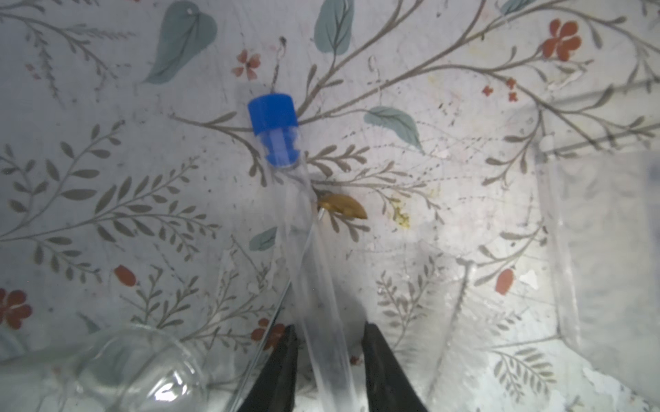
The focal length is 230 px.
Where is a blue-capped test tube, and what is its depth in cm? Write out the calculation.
Position in the image: (310, 294)
Opposite edges: (285, 258), (324, 250)
Span in the image = sqrt((324 - 285)^2 + (258 - 250)^2) = 40 px
True span ≈ 1.6 cm
Depth = focal length * true span / span in the image = 230 * 1.6 / 40 = 9.2 cm
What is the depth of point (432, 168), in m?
0.094
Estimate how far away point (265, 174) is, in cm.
9.2
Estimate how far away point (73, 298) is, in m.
0.094
